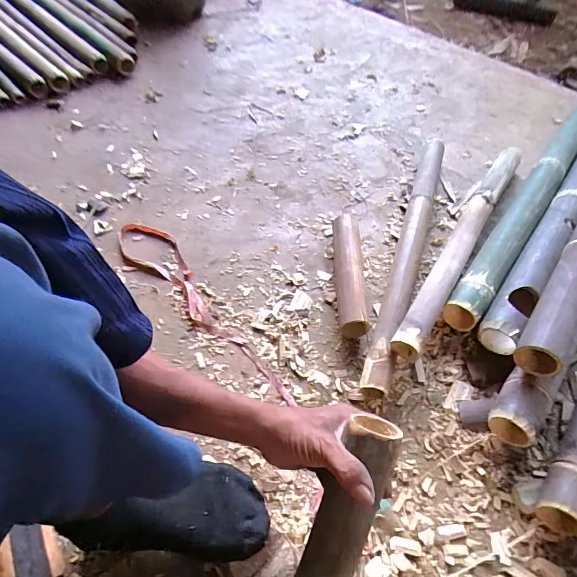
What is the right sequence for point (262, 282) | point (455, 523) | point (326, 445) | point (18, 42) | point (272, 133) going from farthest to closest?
point (18, 42) > point (272, 133) > point (262, 282) > point (455, 523) > point (326, 445)

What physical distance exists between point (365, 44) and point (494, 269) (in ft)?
3.04

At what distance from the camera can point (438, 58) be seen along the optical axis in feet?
3.86

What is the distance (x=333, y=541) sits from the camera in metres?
0.37

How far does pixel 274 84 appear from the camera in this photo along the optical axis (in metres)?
1.06

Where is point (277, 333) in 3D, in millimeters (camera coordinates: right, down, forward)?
(-17, 79, 660)

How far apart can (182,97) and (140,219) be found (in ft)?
1.46

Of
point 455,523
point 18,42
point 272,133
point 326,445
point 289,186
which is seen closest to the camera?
point 326,445

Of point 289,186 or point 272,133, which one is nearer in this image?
point 289,186

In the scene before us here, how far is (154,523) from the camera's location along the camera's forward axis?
429 millimetres

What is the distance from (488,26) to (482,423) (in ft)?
5.87

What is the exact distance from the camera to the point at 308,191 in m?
0.86

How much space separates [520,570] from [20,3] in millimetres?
1703

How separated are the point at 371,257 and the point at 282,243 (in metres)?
0.18

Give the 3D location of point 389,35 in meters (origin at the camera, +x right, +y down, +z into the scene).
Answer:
(0.312, -0.772, 1.235)

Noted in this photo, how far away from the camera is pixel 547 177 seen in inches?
31.75

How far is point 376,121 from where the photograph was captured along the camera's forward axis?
1.00m

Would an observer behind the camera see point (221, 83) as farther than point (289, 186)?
Yes

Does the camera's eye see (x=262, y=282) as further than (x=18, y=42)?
No

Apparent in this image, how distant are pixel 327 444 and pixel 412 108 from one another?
0.97 m

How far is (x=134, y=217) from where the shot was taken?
806mm

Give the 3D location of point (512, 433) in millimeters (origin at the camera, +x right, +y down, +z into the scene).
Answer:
(307, 200, 510)

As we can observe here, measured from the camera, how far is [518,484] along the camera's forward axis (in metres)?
0.52
